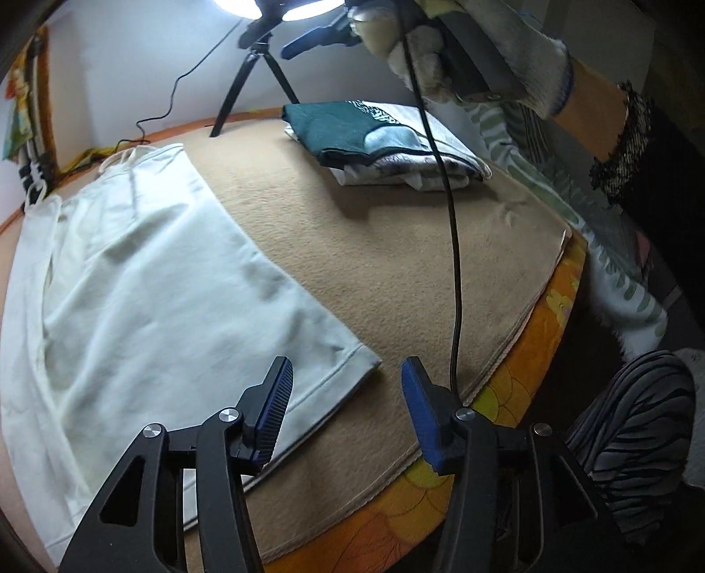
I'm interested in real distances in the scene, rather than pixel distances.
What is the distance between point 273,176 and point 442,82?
0.660ft

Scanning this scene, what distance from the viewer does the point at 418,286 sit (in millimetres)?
200

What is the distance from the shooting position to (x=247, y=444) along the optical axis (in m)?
0.066

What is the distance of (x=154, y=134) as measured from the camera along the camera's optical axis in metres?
0.331

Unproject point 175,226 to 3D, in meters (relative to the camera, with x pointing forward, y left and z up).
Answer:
(0.183, 0.140, 0.052)

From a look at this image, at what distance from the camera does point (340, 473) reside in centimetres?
11.2

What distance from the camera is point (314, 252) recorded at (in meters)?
0.202

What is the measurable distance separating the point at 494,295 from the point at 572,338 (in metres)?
0.110

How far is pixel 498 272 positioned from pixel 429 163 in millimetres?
141

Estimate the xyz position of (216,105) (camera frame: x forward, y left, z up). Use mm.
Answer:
(391, 258, 364)

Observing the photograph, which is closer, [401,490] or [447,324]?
[401,490]

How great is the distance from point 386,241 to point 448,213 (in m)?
0.108

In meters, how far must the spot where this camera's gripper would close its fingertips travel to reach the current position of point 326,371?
0.016

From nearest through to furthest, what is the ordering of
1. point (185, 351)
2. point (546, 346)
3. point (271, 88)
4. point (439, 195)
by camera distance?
point (185, 351), point (546, 346), point (439, 195), point (271, 88)

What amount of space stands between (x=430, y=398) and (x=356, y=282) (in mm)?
115

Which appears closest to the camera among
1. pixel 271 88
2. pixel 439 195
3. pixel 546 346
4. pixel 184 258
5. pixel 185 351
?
pixel 185 351

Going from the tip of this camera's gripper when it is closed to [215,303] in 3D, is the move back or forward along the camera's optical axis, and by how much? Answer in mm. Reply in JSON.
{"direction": "forward", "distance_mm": 23}

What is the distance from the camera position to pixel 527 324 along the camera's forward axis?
200mm

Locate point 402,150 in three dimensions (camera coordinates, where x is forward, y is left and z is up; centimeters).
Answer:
(26.4, -6.0, 15.5)

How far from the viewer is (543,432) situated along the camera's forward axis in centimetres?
6.0

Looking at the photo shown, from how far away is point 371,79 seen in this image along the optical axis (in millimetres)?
544

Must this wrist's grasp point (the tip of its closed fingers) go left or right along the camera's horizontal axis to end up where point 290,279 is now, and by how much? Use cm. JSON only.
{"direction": "left", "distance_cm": 3.6}

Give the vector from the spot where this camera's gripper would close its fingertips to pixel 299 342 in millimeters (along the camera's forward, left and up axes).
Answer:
(16, 26, 7)

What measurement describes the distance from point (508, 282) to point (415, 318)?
0.123 meters

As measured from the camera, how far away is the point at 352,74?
50.9 centimetres

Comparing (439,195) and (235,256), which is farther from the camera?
(439,195)

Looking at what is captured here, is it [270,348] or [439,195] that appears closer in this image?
[270,348]
